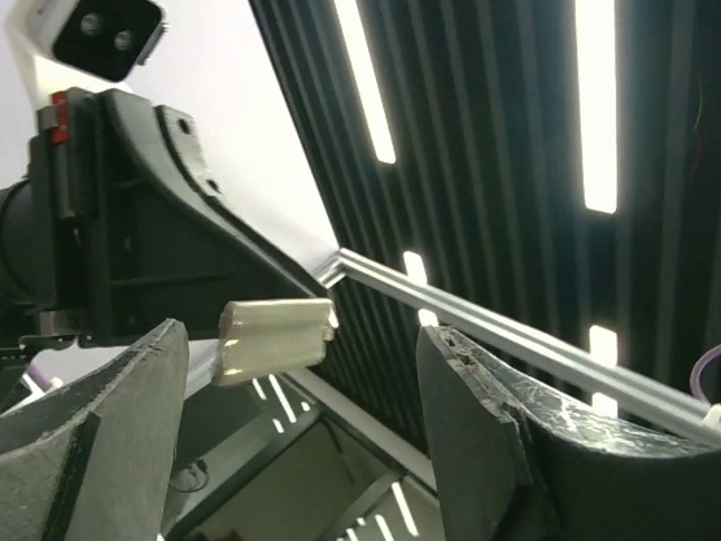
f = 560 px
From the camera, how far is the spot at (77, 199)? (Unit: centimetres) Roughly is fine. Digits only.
20
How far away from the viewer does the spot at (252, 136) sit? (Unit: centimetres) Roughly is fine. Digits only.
82
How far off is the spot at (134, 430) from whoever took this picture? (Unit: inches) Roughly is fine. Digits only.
4
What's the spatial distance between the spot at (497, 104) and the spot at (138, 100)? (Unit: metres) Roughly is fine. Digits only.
2.17
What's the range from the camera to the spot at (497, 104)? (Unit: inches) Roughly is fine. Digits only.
87
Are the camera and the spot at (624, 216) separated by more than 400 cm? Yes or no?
No.
